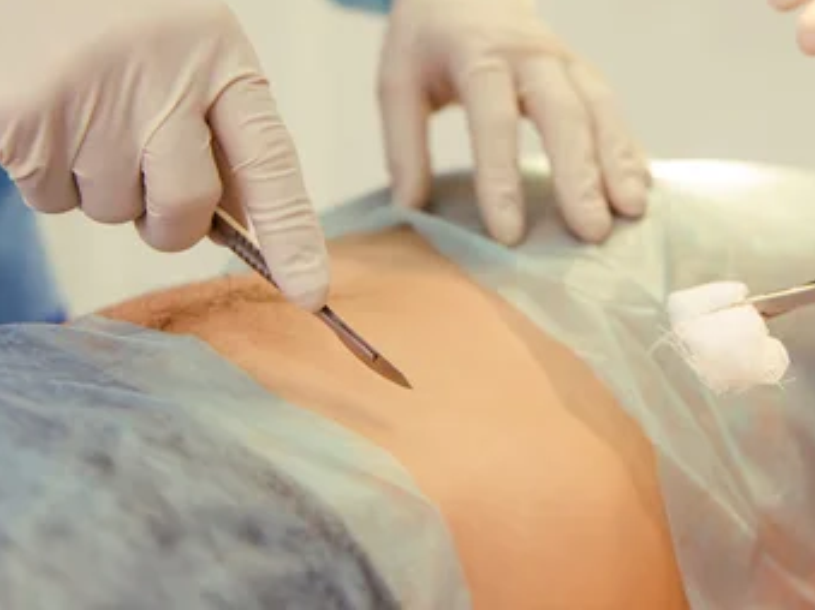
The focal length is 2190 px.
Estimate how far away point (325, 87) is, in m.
1.175
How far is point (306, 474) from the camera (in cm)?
69.5
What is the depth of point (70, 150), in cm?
71.7
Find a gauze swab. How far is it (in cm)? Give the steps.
Location: (724, 339)
Edge pixels: (676, 291), (775, 383)
Size in the image = sqrt((775 - 676)^2 + (383 - 291)^2) = 135 px
Real size: about 4.7 cm
Distance = focal length * real size / size in the image = 2190 * 4.7 / 135 = 76.2 cm
